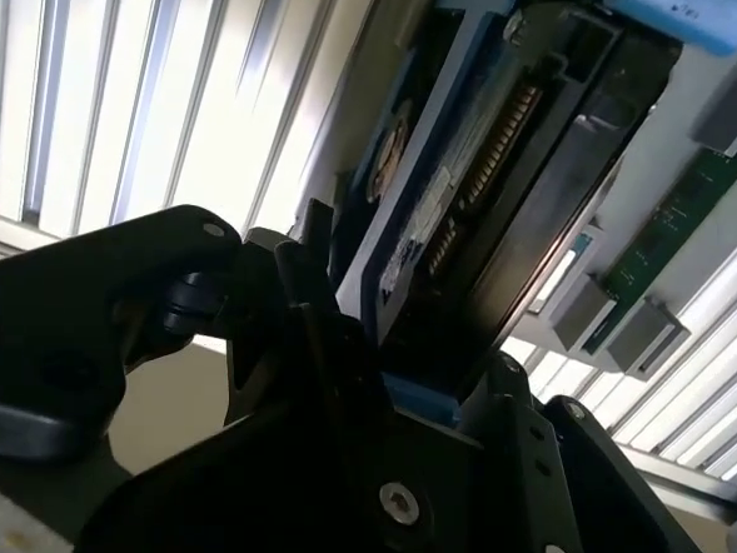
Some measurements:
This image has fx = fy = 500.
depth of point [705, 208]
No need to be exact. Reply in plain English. The depth is 21 cm.
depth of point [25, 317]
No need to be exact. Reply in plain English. 7 cm, roughly.
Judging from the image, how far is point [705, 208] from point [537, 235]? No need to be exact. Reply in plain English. Straight line: 17 cm.
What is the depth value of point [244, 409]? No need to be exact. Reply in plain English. 9 cm.
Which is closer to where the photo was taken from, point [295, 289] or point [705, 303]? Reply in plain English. Closer: point [295, 289]
